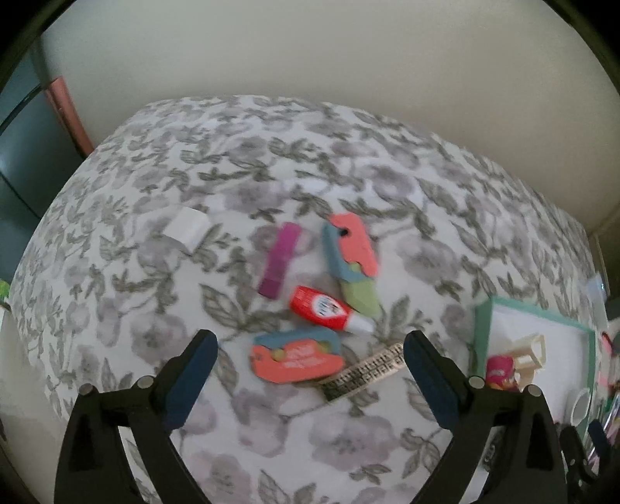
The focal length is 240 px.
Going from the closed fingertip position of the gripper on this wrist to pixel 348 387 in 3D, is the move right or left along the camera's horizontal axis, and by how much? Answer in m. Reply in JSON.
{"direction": "right", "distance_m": 0.031}

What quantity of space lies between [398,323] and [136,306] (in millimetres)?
272

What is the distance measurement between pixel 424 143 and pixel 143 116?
673 millimetres

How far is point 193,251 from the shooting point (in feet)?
0.767

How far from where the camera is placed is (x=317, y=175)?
0.285 meters

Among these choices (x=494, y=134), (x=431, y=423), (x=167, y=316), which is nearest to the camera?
(x=431, y=423)

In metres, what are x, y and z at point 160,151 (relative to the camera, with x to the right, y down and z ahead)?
(-0.268, -0.208, 0.332)

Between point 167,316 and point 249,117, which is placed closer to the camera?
point 167,316

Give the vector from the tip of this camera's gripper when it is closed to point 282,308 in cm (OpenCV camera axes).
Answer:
(-2.4, 0.3, 8.2)

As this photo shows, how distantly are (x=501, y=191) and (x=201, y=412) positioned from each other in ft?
1.653

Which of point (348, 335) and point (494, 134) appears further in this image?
point (494, 134)

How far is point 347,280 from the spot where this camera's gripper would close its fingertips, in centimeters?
8.7

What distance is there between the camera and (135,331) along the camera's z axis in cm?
19.6

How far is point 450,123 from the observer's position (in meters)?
0.332

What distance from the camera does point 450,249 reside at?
237 mm

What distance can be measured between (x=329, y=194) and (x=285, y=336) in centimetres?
17.0

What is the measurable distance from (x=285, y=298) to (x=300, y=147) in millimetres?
223

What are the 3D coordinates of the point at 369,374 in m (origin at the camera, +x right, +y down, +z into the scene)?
(0.049, 0.087, 0.173)

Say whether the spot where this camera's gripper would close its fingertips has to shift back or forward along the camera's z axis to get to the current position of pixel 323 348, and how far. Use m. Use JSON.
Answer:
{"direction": "forward", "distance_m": 0.048}

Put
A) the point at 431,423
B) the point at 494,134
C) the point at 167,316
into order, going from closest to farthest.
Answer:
the point at 431,423
the point at 167,316
the point at 494,134

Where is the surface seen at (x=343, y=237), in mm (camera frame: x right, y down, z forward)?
(33, -27, 222)

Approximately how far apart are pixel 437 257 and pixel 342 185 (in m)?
0.136

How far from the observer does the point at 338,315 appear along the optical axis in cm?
19.0

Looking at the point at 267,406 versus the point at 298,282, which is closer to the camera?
the point at 267,406

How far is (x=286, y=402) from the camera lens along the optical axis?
0.575 ft

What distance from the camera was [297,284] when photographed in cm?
22.2

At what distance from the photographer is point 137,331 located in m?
0.197
